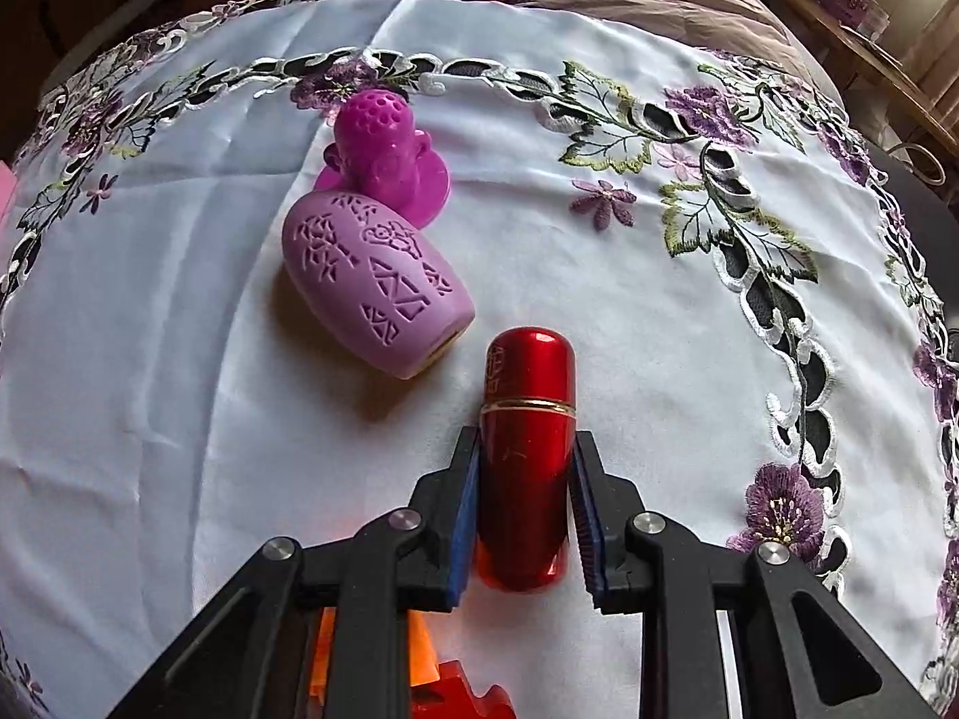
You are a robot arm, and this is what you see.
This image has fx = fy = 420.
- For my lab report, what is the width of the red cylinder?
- 2.3 centimeters.
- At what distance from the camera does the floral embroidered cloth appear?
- 17.4 centimeters.
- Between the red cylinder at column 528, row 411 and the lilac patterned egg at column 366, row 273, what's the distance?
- 5.8 centimeters.
